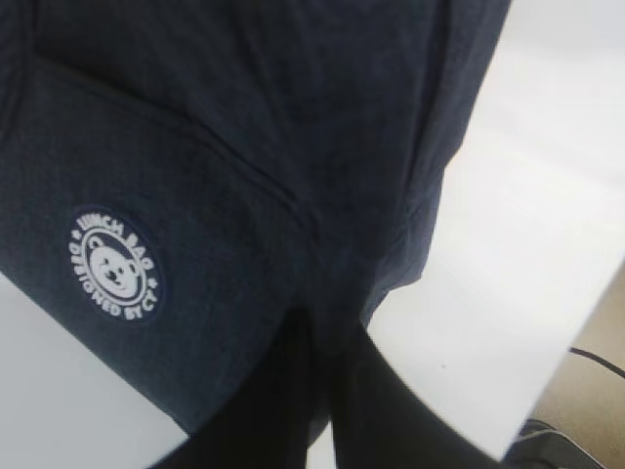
**Question:** How far does pixel [493, 351] sit from pixel [474, 170]? Use centimetres.
**Answer:** 10.2

**Question:** What distance separates pixel [282, 412] from pixel [497, 376]? Use centimetres.
**Answer:** 20.4

**Question:** distance pixel [618, 230] and pixel [4, 304]
Use centimetres.
**Answer:** 31.9

**Question:** Pixel [474, 170] is it farther from camera than pixel [4, 304]?
**Answer:** yes

**Question:** Camera-to-pixel [618, 230] range? Use centimetres.
**Answer:** 27.0

**Question:** Pixel [518, 42] — depth? Use centimetres.
**Answer:** 32.0

